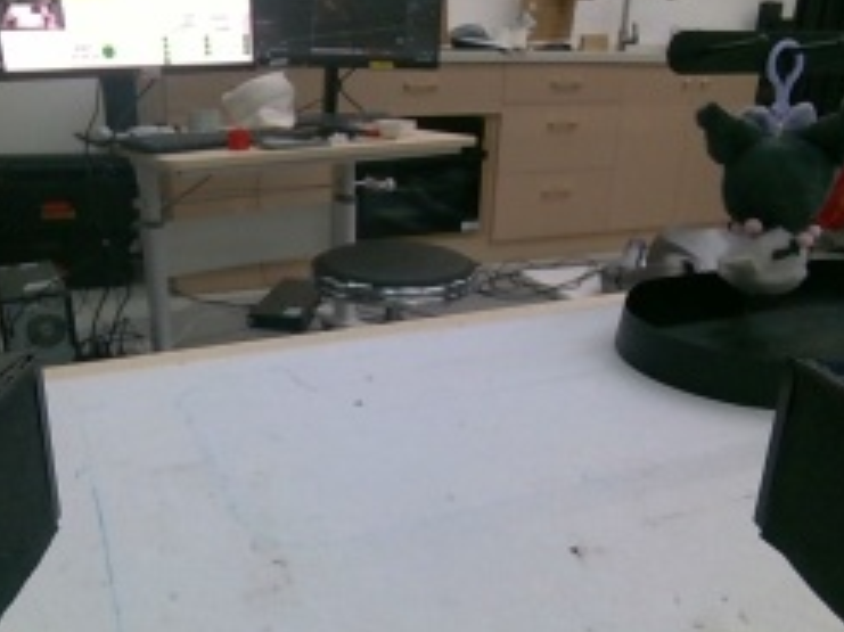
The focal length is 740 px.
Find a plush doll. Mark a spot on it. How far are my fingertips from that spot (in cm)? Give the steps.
Where the fingertips would meet: at (395, 391), depth ~ 11.4 cm
Plush doll: at (780, 148), depth ~ 46.6 cm
Forward = object depth - fingertip depth = 46.6 - 11.4 = 35.2 cm
Right of the fingertips ~ 27.4 cm
Down from the fingertips ~ -13.0 cm
Total distance = sqrt(forward**2 + right**2 + down**2) = sqrt(35.2**2 + 27.4**2 + (-13.0)**2) = 46.5 cm
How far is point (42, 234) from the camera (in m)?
2.505
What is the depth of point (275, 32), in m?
1.808
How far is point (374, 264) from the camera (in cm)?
138.8
